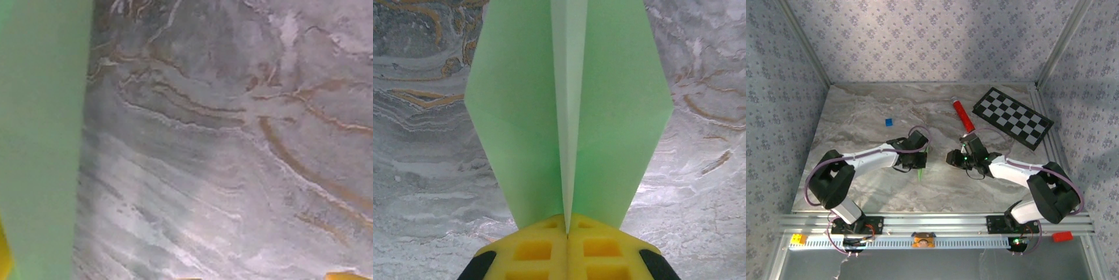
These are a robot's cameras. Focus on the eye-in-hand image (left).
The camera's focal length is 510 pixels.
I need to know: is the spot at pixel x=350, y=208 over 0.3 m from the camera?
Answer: No.
